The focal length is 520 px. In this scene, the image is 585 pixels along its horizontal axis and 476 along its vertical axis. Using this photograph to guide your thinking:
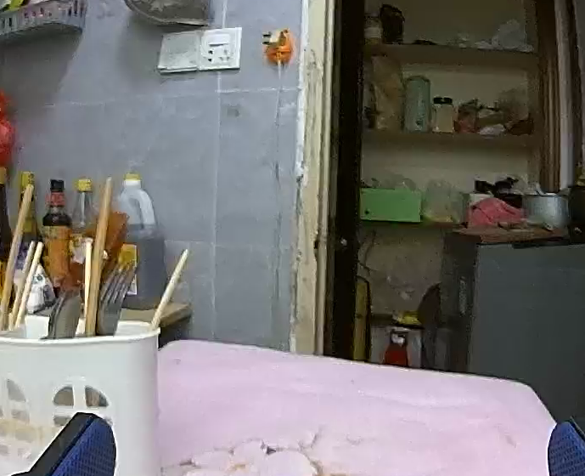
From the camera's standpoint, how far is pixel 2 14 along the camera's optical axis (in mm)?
978

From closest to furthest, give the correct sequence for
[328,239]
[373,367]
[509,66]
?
1. [373,367]
2. [328,239]
3. [509,66]

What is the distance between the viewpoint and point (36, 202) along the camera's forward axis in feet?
3.487

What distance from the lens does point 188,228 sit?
1.022 meters

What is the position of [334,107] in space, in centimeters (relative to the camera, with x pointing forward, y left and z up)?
(105.0, -8.3, 26.8)

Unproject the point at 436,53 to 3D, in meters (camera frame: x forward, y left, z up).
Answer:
(2.113, -0.615, 0.809)

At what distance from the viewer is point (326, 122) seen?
0.997 metres

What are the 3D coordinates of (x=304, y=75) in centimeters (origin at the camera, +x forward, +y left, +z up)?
(96.7, -2.0, 31.1)

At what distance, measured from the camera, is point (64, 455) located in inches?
3.46

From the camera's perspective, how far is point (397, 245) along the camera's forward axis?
7.345ft

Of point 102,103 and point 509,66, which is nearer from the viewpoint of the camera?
point 102,103

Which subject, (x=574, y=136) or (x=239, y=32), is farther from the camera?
(x=574, y=136)

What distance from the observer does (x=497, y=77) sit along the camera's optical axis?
2137 mm

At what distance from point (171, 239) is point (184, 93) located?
293 mm

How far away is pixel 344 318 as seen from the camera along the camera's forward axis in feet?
5.832

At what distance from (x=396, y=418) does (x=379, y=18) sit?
2058 mm

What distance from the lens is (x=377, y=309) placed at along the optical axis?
219.3cm

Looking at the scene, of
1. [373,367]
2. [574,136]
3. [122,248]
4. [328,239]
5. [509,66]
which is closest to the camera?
[373,367]

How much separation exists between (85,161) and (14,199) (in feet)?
0.667

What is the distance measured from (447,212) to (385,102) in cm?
54.7

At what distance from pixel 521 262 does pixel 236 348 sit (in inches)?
34.04

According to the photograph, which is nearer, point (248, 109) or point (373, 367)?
point (373, 367)

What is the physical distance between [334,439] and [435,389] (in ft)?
0.559
